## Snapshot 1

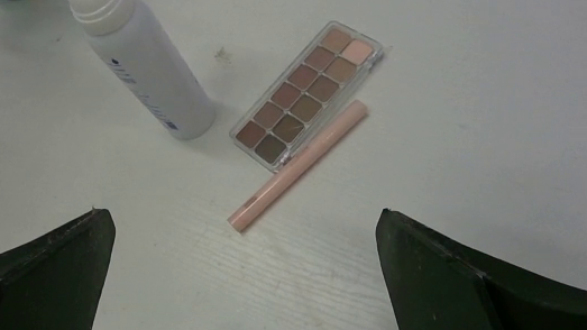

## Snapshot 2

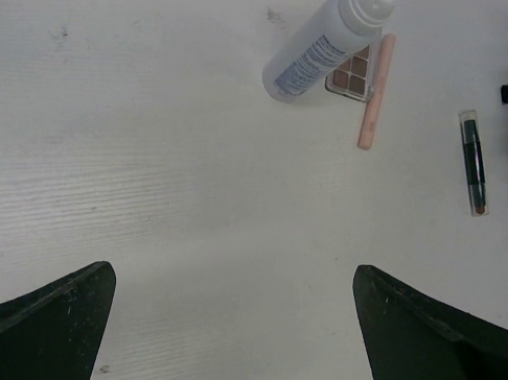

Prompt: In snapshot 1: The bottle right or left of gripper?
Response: left

